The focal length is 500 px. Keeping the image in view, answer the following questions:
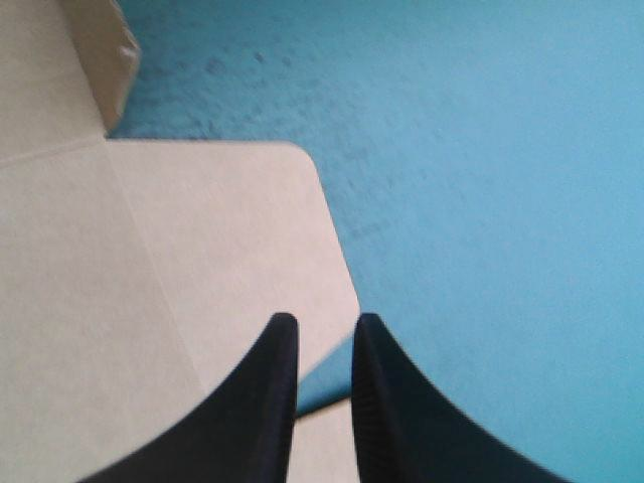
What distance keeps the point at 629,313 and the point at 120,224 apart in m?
0.359

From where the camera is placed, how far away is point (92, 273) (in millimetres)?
251

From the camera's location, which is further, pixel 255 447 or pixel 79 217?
pixel 79 217

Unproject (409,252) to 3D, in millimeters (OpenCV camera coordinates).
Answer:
(55, 21, 308)

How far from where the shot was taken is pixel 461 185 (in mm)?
318

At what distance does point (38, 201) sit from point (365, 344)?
203 mm

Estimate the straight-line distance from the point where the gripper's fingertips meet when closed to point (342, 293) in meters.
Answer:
0.170

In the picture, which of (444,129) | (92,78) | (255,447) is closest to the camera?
(255,447)

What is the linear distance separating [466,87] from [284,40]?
120mm

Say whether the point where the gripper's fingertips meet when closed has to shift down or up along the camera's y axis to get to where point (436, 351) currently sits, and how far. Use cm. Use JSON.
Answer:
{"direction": "down", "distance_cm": 5.5}

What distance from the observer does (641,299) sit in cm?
37.5

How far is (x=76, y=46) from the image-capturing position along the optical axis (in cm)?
23.8

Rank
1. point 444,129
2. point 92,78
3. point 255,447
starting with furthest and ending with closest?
1. point 444,129
2. point 92,78
3. point 255,447

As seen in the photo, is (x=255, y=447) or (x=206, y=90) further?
(x=206, y=90)

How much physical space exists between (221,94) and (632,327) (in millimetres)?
341

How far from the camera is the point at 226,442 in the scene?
2.68 inches

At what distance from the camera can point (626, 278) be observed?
0.370m

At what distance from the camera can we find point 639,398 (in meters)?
0.383

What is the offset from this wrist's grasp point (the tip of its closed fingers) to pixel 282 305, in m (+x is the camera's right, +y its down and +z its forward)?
(-0.023, 0.017, 0.156)

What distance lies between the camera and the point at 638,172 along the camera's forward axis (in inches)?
14.43

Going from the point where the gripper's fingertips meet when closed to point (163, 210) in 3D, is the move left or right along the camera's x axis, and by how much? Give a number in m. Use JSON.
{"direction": "left", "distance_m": 0.082}

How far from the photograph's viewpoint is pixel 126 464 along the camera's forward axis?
0.203ft

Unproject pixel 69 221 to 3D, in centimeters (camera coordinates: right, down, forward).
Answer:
(-12.3, 0.2, 24.5)

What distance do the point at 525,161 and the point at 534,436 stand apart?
0.192 meters

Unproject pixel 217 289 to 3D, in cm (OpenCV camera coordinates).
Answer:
(-5.5, 3.8, 26.7)

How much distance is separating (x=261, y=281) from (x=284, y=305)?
0.020 m

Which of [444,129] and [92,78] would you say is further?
[444,129]
